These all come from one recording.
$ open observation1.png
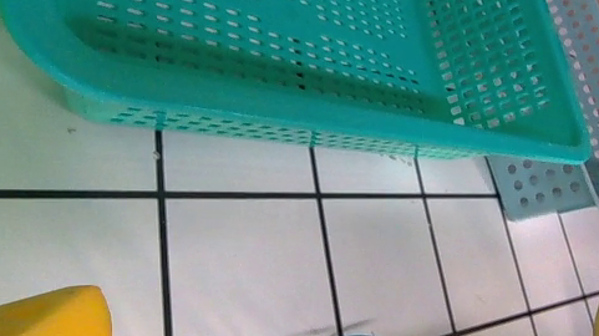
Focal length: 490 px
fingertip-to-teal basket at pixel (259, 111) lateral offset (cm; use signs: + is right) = -3.1
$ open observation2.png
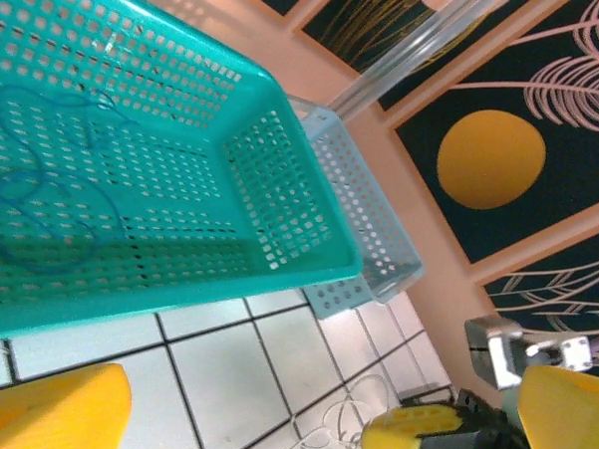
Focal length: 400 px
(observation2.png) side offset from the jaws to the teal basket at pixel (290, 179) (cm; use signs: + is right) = -3.2
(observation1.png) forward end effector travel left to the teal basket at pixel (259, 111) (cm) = 8.8
